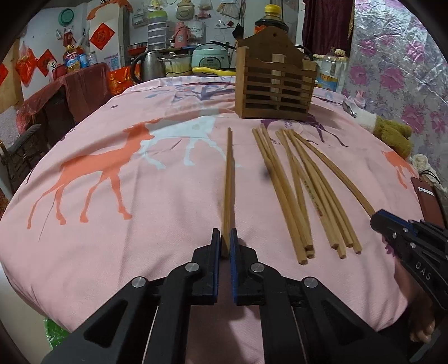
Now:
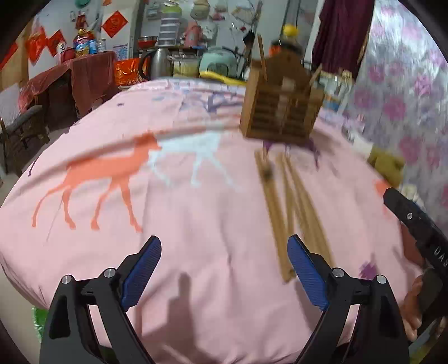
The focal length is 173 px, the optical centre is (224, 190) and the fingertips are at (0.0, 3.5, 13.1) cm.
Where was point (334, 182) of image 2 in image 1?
[342, 152]
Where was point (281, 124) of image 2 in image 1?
[277, 99]
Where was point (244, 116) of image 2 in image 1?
[237, 96]
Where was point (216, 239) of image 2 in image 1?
[214, 218]
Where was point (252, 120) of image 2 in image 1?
[246, 97]
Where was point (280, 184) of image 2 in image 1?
[284, 157]
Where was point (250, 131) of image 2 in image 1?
[245, 110]
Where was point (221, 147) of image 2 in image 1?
[216, 128]
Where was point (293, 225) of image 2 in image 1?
[303, 197]
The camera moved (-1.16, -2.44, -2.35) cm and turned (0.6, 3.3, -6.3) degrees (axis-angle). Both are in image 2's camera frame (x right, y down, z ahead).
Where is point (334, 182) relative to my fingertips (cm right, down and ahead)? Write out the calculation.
Same point in image 1: (342, 152)
Lens distortion: too large to triangulate
Depth ≈ 27.4 cm
Right of the camera ≈ 20.3 cm
Down from the camera ≈ -1.6 cm
From the fingertips = (right, down, depth) - fingertips = (20.3, -1.6, 27.4) - (0.0, 3.5, 13.1) = (20.3, -5.1, 14.3) cm
Would closing now pinch that exact spot? no
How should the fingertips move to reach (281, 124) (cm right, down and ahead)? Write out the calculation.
Same point in image 1: (277, 99)
Lens distortion: too large to triangulate
Depth ≈ 30.7 cm
Right of the camera ≈ 11.0 cm
Down from the camera ≈ -12.9 cm
From the fingertips = (right, down, depth) - fingertips = (11.0, -12.9, 30.7) - (0.0, 3.5, 13.1) = (11.0, -16.4, 17.6) cm
Would closing now pinch that exact spot? no
